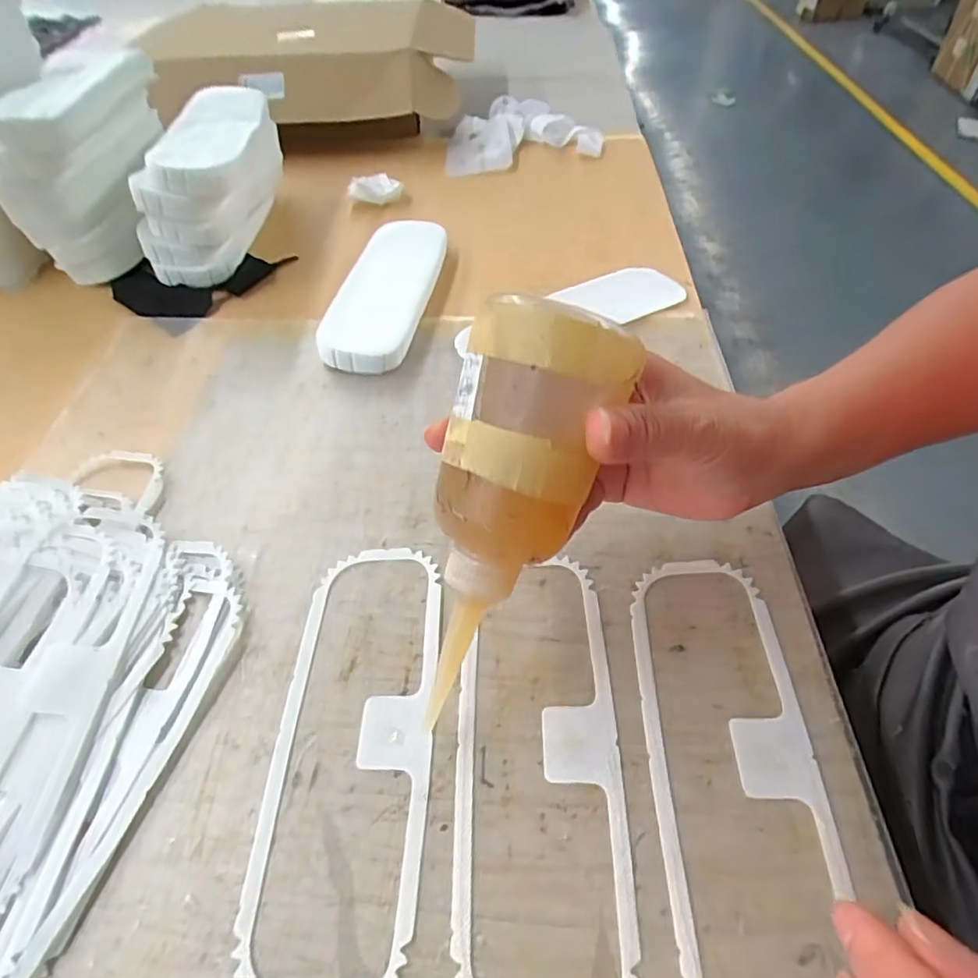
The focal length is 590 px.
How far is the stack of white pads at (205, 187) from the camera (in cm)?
53.0
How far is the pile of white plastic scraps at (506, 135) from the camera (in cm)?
68.9
